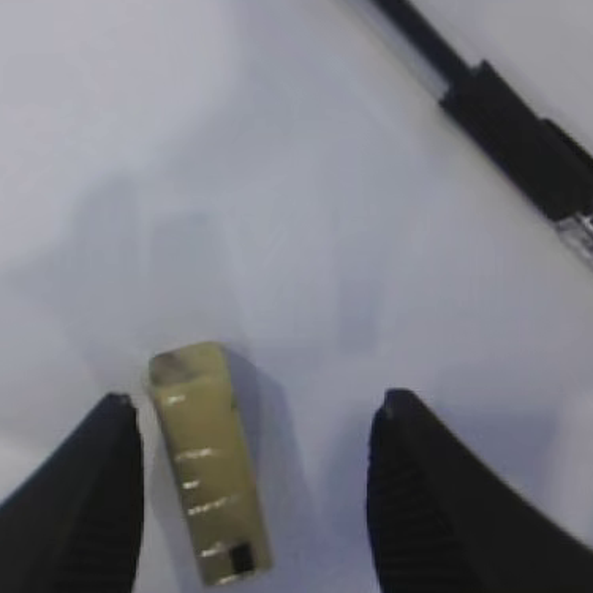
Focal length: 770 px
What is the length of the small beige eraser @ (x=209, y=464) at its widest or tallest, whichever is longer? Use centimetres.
Looks like 3.6 cm.

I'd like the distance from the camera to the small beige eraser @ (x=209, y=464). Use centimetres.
11.5 cm or so.

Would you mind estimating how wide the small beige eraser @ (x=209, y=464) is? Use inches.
That'd be about 0.5 in.

